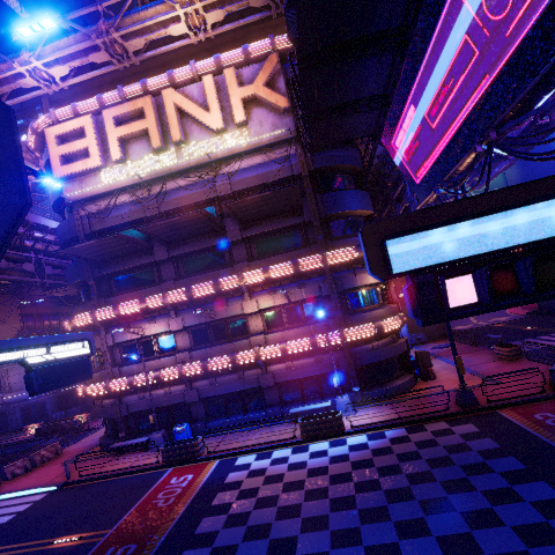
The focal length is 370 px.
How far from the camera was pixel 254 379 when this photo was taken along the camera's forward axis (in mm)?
22793

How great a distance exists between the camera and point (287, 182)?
24.2 meters

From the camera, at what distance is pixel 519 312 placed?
4916 centimetres

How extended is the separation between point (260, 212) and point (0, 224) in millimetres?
14483

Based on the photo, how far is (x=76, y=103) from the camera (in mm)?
25047

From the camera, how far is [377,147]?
23564mm

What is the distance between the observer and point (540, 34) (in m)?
9.17

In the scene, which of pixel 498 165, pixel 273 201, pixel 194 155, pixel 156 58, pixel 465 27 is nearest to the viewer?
pixel 465 27

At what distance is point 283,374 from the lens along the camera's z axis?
22.6 m

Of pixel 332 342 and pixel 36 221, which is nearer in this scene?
pixel 332 342

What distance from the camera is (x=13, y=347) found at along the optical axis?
32.3 feet

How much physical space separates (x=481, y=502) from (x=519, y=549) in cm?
209

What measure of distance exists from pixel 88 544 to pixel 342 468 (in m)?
9.75

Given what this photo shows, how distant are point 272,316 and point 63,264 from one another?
80.2 feet

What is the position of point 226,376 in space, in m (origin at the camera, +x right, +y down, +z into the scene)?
(-3.29, 6.34, 23.08)

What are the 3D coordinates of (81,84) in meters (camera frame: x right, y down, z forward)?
(-14.26, -13.87, 27.64)

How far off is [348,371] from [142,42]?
22.9 metres

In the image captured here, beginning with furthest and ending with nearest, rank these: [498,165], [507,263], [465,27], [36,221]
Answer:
[36,221] > [498,165] > [465,27] > [507,263]

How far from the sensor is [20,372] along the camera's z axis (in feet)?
147

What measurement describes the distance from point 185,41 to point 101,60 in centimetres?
523

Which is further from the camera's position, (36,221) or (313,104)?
(36,221)

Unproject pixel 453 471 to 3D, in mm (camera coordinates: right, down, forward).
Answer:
(5994, 6619, 12269)

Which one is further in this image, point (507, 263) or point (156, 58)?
point (156, 58)
